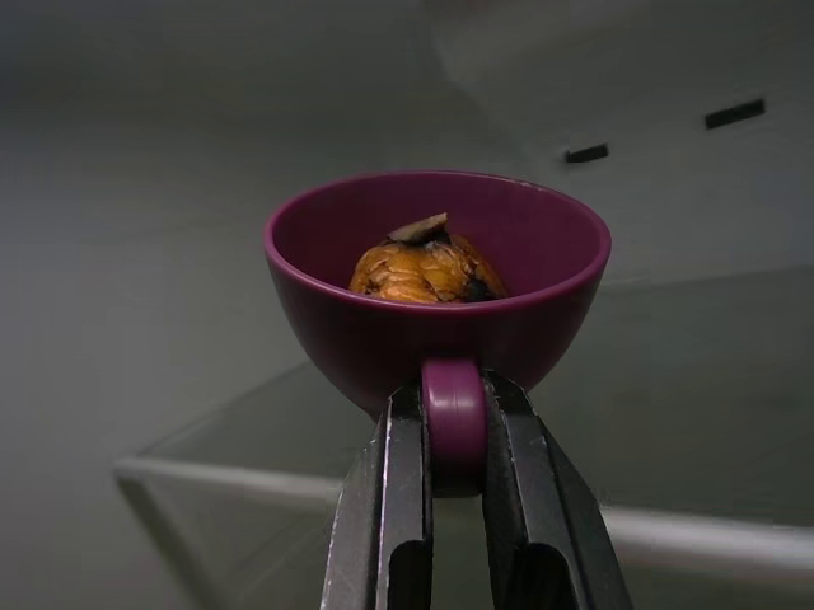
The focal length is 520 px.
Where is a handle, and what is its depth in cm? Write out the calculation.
Location: (453, 399)
Endpoints: (450, 358), (461, 495)
Apparent span = sqrt((461 - 450)**2 + (495 - 358)**2) = 137 px
Actual span ~ 2.5 cm
Depth = focal length * actual span / apparent span = 520 * 2.5 / 137 = 9.5 cm
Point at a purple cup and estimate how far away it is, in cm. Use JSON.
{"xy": [400, 346], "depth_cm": 10.6}
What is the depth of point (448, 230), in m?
0.183
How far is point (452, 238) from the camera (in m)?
0.166
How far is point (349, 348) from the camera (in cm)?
11.4
